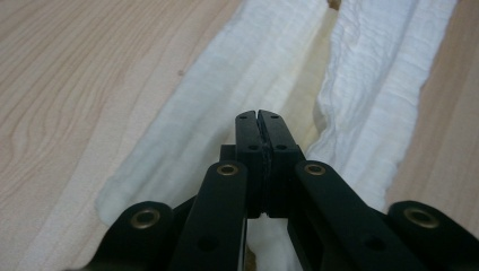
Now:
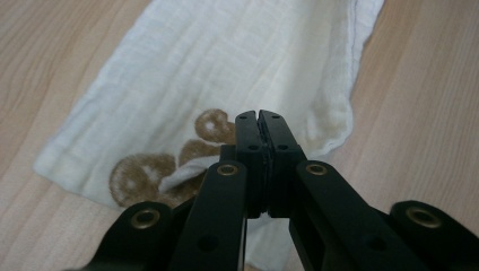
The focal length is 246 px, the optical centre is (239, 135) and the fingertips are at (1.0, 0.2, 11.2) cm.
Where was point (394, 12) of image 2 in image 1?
[448, 56]
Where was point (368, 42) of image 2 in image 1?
[424, 86]
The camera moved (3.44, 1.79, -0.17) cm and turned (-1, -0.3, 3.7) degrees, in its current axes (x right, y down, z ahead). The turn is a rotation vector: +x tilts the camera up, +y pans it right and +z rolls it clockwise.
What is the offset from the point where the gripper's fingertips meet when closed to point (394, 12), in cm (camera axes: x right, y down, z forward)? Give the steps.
Match in image 1: (448, 56)
Lens distortion: small
With the camera's turn undone = (448, 56) rotated by (1, 0.3, -3.7) degrees = (446, 37)
Shift in x = 446 − 394 = 52 px
Pixels from centre = 446 − 239 = 207 px
Depth = (focal length × move right − pixels from centre × move ahead) / shift = (246 × 3.44 − 207 × (-0.17)) / 52 = (846.24 − (-35.19)) / 52 = 881.43 / 52 = 17.0 cm
Right of the camera ≈ 10.9 cm
Down from the camera ≈ -8.6 cm
From the fingertips = (right, down, depth) − fingertips = (10.9, -8.6, 17.0) − (1.0, 0.2, 11.2) = (9.9, -8.8, 5.8) cm
Would closing now pinch that exact spot? no
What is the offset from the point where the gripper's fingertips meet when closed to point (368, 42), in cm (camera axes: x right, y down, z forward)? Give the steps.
Match in image 1: (424, 86)
Lens distortion: small
With the camera's turn undone = (424, 86) rotated by (1, 0.3, -3.7) degrees = (423, 69)
Shift in x = 423 − 368 = 55 px
Pixels from centre = 423 − 239 = 184 px
Depth = (focal length × move right − pixels from centre × move ahead) / shift = (246 × 3.44 − 184 × (-0.17)) / 55 = (846.24 − (-31.28)) / 55 = 877.52 / 55 = 16.0 cm
Right of the camera = (x − centre x) × depth / focal length = (368 − 239) × 16.0 / 246 = 8.4 cm
Down from the camera = (y − centre y) × depth / focal length = (42 − 135) × 16.0 / 246 = -6.0 cm
From the fingertips = (right, down, depth) − fingertips = (8.4, -6.0, 16.0) − (1.0, 0.2, 11.2) = (7.4, -6.2, 4.8) cm
Would closing now pinch that exact spot? no
